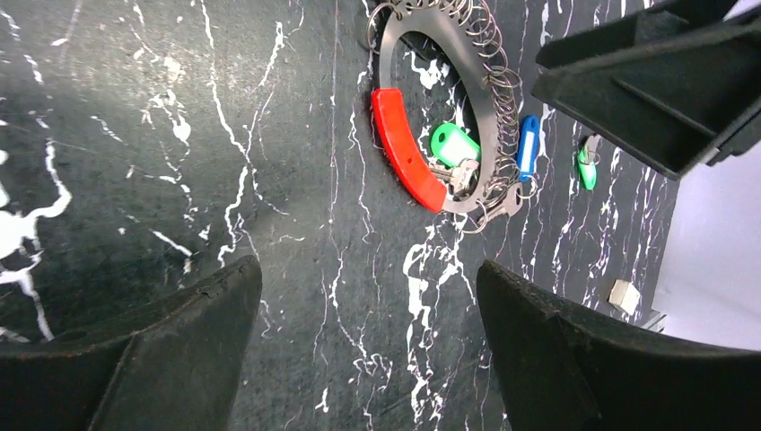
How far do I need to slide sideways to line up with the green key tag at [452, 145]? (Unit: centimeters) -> right by 5.1
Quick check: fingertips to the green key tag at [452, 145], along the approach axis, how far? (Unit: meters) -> 0.106
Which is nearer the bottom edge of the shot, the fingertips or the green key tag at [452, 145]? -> the fingertips
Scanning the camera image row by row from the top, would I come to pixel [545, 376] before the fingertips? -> no
